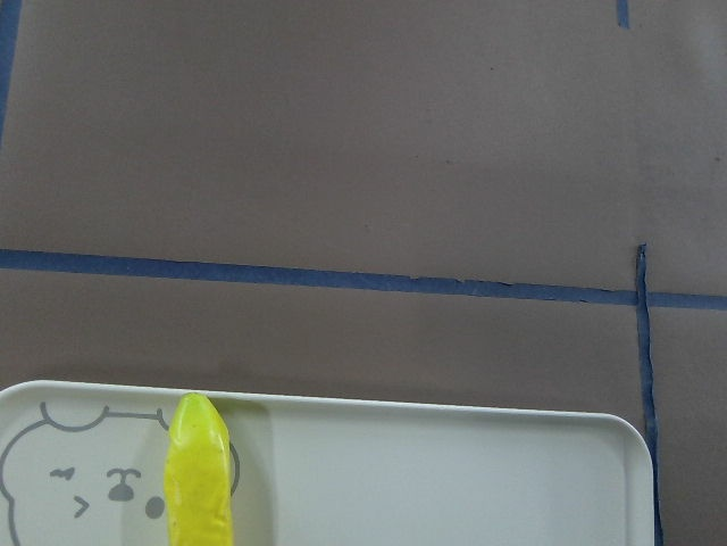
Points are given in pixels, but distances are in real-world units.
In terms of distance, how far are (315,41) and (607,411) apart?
0.302 m

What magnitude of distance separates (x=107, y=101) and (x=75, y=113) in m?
0.018

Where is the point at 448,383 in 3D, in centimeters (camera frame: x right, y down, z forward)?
(5.1, 6.5, 32.0)

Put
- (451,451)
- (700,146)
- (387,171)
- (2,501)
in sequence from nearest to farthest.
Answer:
(2,501) < (451,451) < (387,171) < (700,146)

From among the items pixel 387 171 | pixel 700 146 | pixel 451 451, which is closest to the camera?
pixel 451 451

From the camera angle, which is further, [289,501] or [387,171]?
[387,171]

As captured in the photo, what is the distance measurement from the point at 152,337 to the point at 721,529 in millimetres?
383

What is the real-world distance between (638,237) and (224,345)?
28.9 cm

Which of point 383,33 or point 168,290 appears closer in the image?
point 168,290

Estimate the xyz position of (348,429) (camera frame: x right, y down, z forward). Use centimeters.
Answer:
(-0.9, 8.7, 29.9)

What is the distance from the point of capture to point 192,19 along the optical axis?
0.318 metres

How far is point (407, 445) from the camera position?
0.306 metres

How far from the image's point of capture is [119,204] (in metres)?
0.291

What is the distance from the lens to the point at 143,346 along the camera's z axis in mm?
282

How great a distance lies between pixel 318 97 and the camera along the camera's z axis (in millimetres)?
329

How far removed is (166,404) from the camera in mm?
278

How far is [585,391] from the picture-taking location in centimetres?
34.1

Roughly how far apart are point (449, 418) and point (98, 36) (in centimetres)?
30.1

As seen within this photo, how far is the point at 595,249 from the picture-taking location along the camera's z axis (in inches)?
14.19

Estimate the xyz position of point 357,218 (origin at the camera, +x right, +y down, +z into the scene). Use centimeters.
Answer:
(-0.4, -3.5, 32.3)

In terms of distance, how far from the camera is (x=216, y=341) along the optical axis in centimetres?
29.1

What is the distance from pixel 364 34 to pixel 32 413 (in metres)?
0.291

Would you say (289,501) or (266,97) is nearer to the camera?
(289,501)
